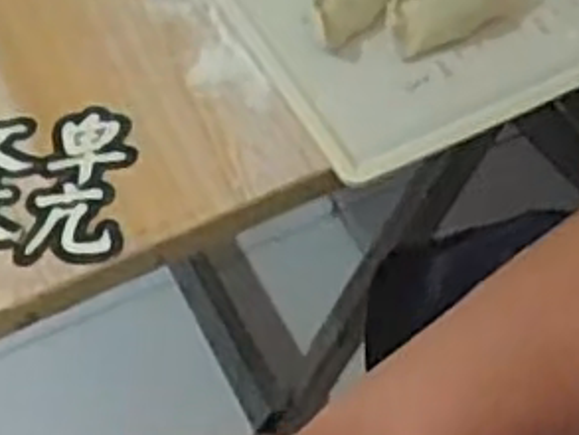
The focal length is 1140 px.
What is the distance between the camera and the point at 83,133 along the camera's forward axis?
1.514 ft

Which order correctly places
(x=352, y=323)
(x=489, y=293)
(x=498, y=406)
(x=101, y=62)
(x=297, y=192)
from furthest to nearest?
(x=352, y=323), (x=101, y=62), (x=297, y=192), (x=489, y=293), (x=498, y=406)

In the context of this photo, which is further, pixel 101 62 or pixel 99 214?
pixel 101 62

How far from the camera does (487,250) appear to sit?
46.5 centimetres

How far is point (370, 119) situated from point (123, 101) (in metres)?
0.102

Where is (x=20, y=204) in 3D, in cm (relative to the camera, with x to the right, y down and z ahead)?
(-10.1, -0.5, 44.3)

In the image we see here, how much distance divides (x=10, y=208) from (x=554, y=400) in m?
0.218

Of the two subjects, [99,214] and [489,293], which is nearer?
[489,293]

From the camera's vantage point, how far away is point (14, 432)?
38.47 inches

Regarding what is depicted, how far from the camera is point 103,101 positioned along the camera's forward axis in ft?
1.563

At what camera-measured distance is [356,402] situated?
35.4 cm

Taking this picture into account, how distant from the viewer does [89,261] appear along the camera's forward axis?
426 millimetres

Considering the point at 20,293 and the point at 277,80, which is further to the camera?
the point at 277,80

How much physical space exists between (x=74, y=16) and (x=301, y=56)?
108mm

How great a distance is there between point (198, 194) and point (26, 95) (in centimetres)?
9.2

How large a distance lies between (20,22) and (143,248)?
142mm

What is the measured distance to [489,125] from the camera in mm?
446

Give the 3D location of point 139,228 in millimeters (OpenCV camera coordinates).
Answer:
(-56, 4, 434)

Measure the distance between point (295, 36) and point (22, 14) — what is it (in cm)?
12.7

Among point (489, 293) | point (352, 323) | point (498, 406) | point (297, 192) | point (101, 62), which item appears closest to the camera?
point (498, 406)

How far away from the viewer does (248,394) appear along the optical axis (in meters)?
0.933

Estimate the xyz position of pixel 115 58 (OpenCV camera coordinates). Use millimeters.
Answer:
(-73, -67, 490)

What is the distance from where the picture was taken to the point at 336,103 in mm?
457
